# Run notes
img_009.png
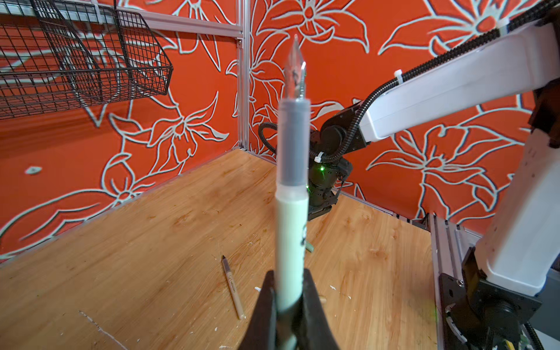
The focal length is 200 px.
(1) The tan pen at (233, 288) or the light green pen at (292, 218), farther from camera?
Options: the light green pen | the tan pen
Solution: the tan pen
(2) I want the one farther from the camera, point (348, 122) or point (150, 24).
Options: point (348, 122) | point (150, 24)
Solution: point (150, 24)
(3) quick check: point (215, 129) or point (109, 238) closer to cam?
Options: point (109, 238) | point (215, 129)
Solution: point (109, 238)
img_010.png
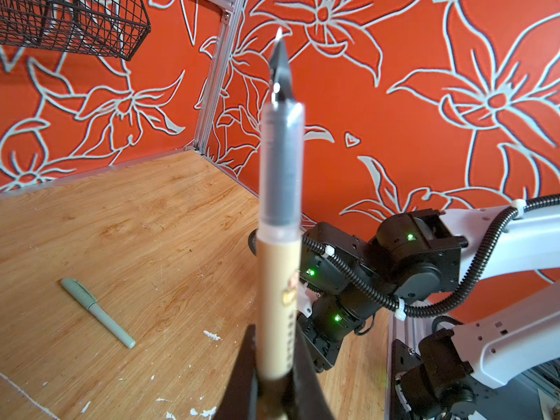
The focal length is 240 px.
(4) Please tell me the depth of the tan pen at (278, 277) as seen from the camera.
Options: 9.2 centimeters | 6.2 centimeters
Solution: 6.2 centimeters
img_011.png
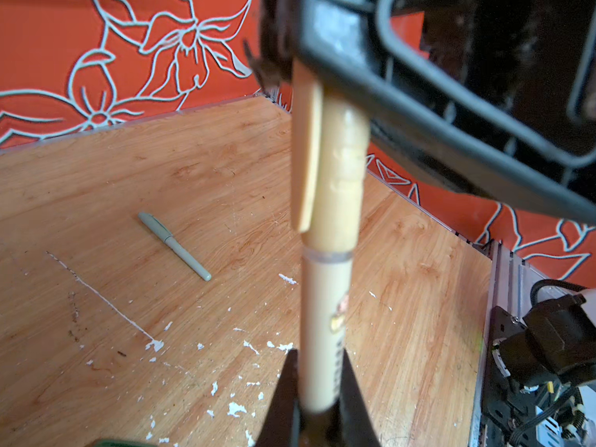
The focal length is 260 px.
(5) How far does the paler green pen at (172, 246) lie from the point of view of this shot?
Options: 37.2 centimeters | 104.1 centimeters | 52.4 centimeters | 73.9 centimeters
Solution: 37.2 centimeters
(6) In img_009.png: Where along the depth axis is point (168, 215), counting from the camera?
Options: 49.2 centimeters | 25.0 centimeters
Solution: 49.2 centimeters
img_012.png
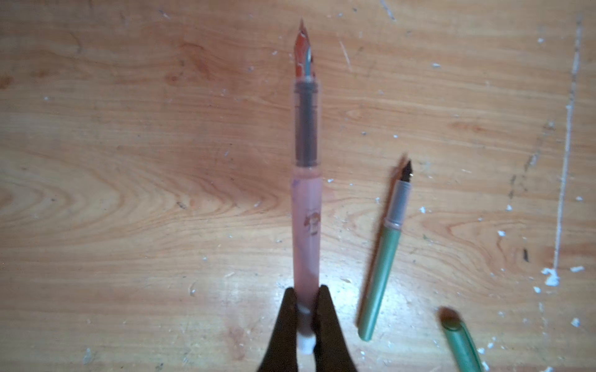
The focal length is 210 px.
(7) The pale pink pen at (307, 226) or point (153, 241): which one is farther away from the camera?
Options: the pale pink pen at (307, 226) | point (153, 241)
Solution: point (153, 241)
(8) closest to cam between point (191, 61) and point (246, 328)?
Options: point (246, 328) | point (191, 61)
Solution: point (191, 61)
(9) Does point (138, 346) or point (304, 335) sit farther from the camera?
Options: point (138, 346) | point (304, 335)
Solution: point (138, 346)
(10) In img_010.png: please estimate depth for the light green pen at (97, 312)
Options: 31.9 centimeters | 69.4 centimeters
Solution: 31.9 centimeters
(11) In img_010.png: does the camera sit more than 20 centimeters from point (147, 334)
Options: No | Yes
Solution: Yes
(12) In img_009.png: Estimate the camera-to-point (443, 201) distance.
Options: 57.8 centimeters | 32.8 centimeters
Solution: 57.8 centimeters
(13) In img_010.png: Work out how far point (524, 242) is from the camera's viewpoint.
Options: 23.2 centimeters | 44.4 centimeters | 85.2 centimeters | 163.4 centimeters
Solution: 23.2 centimeters
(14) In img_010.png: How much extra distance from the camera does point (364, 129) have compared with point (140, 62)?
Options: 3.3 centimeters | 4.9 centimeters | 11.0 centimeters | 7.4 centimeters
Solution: 11.0 centimeters
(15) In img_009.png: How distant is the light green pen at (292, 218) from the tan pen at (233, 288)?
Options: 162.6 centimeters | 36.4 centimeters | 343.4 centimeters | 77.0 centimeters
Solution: 36.4 centimeters
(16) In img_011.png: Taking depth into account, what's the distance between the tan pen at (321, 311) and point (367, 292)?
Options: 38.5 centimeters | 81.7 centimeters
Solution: 38.5 centimeters
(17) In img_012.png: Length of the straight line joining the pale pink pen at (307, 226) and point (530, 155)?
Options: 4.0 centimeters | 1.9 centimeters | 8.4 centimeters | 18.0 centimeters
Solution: 18.0 centimeters
